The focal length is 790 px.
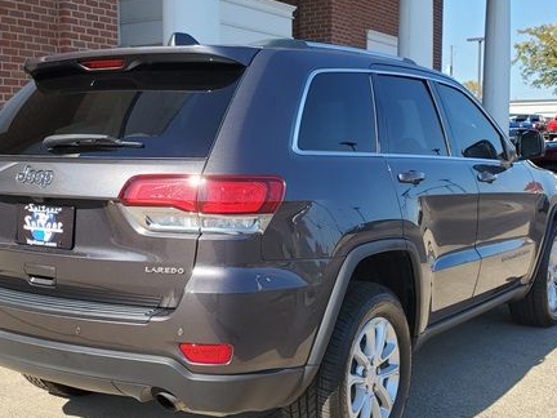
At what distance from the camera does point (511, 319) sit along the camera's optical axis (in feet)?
20.5

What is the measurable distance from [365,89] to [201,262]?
1.51m

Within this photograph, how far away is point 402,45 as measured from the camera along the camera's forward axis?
12450 millimetres

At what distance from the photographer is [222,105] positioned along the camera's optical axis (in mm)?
3127

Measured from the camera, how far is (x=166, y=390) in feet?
9.70

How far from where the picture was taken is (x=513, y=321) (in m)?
6.19

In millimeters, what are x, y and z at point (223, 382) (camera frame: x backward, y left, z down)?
(-2910, 203, 644)

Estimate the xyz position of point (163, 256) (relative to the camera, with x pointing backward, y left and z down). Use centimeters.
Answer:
(-292, 43, 18)

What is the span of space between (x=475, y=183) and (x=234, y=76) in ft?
6.70

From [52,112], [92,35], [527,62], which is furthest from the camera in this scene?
[527,62]

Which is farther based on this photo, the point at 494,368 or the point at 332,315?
the point at 494,368

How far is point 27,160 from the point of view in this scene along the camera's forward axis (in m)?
3.32

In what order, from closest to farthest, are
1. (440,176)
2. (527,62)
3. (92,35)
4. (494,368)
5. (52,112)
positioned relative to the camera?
(52,112) → (440,176) → (494,368) → (92,35) → (527,62)

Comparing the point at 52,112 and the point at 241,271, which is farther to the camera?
the point at 52,112

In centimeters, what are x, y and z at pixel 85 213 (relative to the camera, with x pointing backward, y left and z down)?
(-311, 76, 2)

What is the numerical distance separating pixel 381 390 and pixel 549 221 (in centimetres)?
283

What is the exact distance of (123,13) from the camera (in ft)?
32.4

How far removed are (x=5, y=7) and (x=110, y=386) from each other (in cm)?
571

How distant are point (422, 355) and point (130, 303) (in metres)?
2.85

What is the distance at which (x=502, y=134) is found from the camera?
5.43m

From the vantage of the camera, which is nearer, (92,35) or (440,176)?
(440,176)

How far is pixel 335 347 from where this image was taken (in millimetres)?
3316

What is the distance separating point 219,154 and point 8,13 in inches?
222
